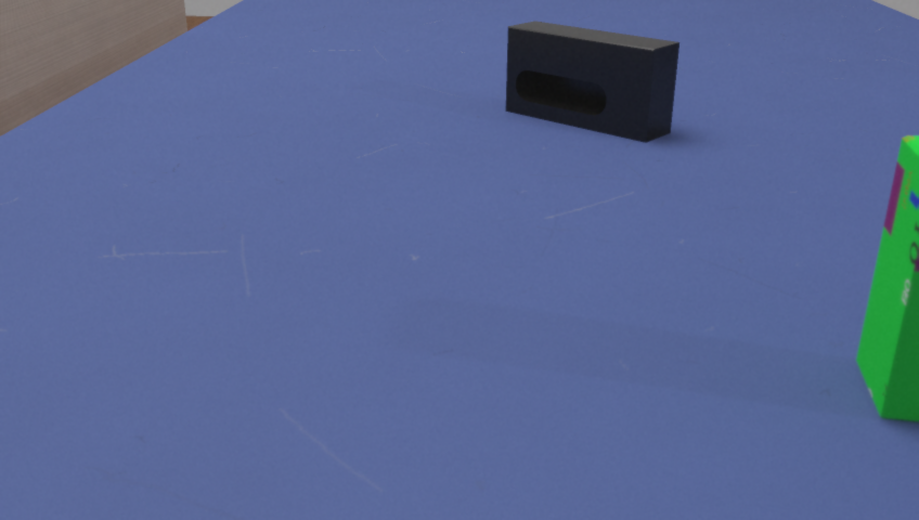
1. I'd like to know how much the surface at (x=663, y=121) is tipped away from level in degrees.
90
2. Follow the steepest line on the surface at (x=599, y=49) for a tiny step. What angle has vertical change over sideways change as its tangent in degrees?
90
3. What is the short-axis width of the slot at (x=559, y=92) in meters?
0.014
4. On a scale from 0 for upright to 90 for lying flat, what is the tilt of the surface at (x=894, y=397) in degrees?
0
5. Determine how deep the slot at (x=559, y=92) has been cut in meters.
0.019
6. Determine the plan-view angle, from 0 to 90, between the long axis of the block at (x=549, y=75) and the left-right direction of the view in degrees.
41
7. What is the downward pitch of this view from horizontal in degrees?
24
